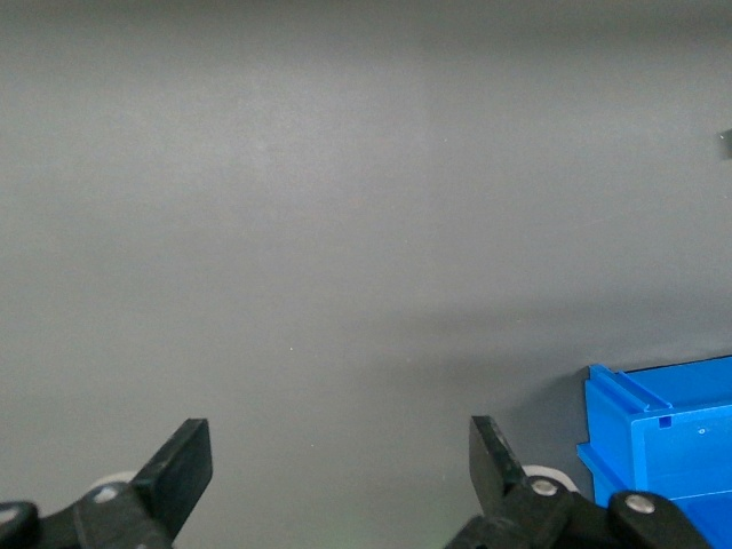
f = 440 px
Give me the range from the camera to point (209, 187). 0.568 meters
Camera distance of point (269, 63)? 0.542 meters
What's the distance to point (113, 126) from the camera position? 0.557 meters
